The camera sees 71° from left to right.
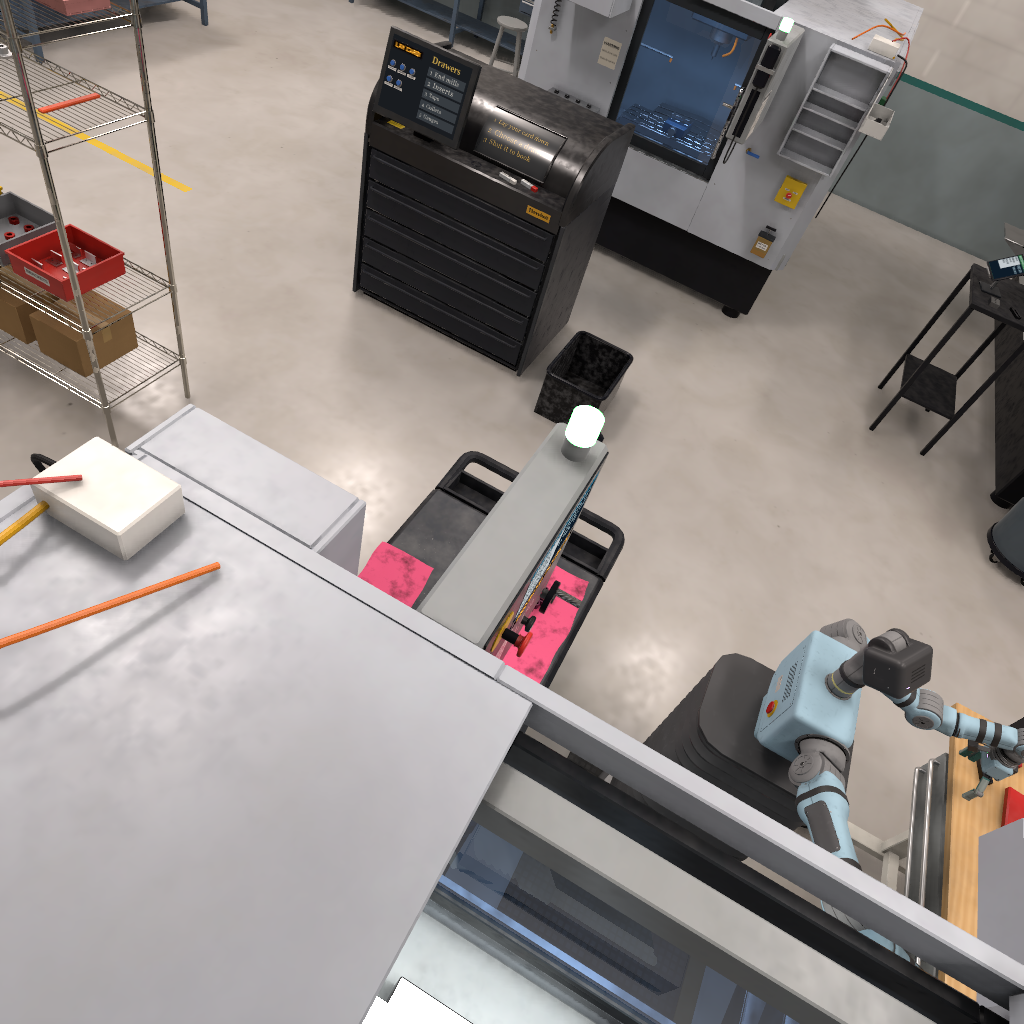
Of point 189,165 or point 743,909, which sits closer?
point 743,909

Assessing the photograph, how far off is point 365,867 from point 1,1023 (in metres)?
0.336

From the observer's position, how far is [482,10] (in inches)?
309.45

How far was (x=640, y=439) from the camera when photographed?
13.833ft

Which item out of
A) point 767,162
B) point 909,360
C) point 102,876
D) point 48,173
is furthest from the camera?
point 909,360

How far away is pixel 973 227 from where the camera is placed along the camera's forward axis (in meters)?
7.153

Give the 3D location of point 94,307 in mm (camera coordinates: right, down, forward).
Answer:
(-1860, -911, 3214)

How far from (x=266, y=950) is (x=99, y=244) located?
319.3cm

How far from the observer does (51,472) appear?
0.952 metres

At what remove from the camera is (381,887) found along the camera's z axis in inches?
30.81

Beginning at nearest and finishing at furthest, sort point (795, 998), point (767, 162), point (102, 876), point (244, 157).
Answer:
point (102, 876) < point (795, 998) < point (767, 162) < point (244, 157)

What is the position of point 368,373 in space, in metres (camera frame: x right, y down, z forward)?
(-0.803, -0.775, 4.037)

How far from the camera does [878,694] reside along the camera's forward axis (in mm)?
3412

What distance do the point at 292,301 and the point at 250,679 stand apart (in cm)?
382.4

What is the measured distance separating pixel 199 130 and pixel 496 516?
217.34 inches

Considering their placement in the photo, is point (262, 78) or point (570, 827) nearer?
point (570, 827)

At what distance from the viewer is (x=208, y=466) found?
3.672 feet

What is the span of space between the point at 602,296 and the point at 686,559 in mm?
2312

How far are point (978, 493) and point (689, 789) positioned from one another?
4.666 meters

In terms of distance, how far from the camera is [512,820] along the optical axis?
0.893 meters

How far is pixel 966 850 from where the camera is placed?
6.213 ft

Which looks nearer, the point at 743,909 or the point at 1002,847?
the point at 743,909

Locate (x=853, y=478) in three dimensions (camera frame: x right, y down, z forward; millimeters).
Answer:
(2106, -207, 4450)
